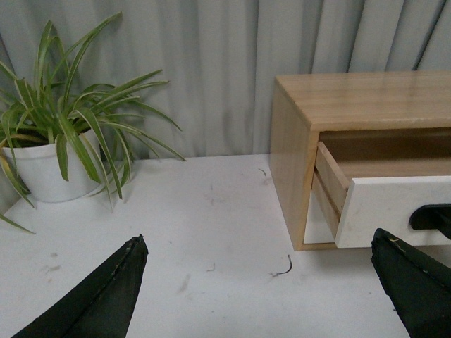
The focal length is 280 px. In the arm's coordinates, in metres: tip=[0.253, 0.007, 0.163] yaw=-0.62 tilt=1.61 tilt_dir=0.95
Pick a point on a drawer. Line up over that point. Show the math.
Drawer: pixel (357, 168)
Going straight down, the gripper lands: below the image
Gap right in the image ≈ 0.175 m
Gap up in the image ≈ 0.260 m
Image right, in the arm's axes = (cos(yaw), sin(yaw)) = (cos(-0.62), sin(-0.62)) = (0.814, -0.581)
Image up, in the arm's axes = (-sin(yaw), cos(yaw)) = (0.581, 0.814)
Move = gap right × image right + gap up × image up = 0.175 × (0.814, -0.581) + 0.260 × (0.581, 0.814) = (0.294, 0.110) m
Goal = tip + move = (0.253, 0.007) + (0.294, 0.110) = (0.547, 0.117) m
Distance to move = √(0.294² + 0.110²) = 0.314 m
Already lined up (within 0.02 m)? 0.314 ≥ 0.02, so no
